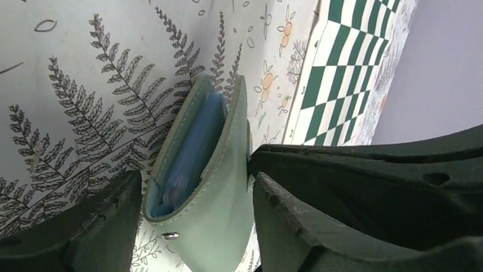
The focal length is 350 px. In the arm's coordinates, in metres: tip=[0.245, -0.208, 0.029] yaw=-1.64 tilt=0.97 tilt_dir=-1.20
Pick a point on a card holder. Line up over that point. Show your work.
Card holder: at (220, 201)
Going straight down, the gripper lands at: (194, 179)
Offset right in the picture ≈ 0.009 m
Offset up in the picture ≈ -0.013 m
Picture right, in the arm's axes = (cos(yaw), sin(yaw)) = (cos(-1.64), sin(-1.64)) = (-0.069, -0.998)
Picture up, in the arm's axes = (-sin(yaw), cos(yaw)) = (0.998, -0.069)
Move = offset right * picture right + offset up * picture up = 0.009 * (-0.069, -0.998) + (-0.013) * (0.998, -0.069) = (-0.014, -0.008) m
Goal = tip + move = (0.245, -0.208) + (-0.014, -0.008) = (0.231, -0.216) m
Length of the move = sqrt((-0.014)^2 + (-0.008)^2) = 0.016 m
Lined up before moving (within 0.02 m)? 0.016 < 0.02, so yes
